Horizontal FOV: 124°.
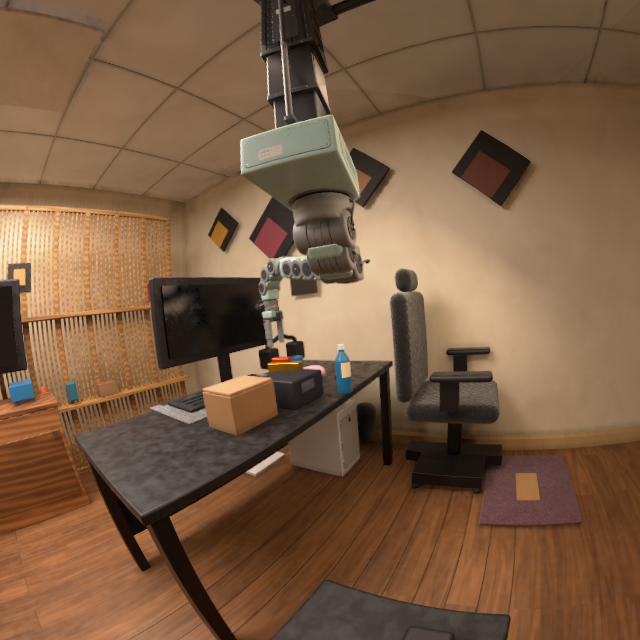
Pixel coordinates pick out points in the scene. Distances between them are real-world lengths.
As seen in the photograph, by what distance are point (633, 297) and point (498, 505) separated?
5.359ft

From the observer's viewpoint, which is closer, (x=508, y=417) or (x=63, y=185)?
(x=508, y=417)

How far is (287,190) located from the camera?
0.638 metres

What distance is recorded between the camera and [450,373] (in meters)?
1.334

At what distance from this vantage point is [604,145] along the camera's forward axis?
110.8cm

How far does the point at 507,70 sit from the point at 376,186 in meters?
1.416

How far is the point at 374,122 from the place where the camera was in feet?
6.650

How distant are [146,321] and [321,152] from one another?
96.33 inches

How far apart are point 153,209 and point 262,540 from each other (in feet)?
11.564

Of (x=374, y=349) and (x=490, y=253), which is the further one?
(x=374, y=349)

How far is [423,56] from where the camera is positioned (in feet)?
4.158

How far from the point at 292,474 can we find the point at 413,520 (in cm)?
92.6

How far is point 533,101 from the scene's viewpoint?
133.4 cm

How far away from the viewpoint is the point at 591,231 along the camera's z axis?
1.309m

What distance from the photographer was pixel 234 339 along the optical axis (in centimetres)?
148.6

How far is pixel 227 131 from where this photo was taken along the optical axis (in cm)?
204.3

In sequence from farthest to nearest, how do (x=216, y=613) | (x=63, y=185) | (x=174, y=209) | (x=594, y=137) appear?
(x=174, y=209)
(x=63, y=185)
(x=594, y=137)
(x=216, y=613)

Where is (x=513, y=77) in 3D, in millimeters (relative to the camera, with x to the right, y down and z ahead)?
(1408, -1765, 1286)

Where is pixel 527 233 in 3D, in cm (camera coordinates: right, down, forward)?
(138.8, -57.9, 157.2)

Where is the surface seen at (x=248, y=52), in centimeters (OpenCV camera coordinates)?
(-42.1, -157.5, 119.1)

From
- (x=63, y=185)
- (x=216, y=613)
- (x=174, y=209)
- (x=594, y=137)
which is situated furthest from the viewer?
(x=174, y=209)

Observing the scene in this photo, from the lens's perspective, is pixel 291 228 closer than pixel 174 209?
Yes

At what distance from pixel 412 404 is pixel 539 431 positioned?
1128 mm
